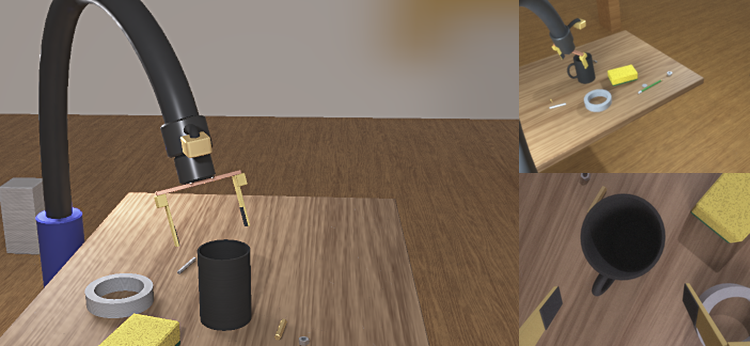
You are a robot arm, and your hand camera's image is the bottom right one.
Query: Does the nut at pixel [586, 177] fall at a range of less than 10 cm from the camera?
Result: No
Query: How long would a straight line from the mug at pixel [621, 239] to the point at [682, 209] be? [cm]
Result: 10.1 cm
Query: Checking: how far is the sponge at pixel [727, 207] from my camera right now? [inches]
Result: 7.8 in
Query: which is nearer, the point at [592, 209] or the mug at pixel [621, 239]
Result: The point at [592, 209]
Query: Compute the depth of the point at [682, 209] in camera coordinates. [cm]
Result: 24.0 cm
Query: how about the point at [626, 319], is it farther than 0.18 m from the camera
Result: Yes
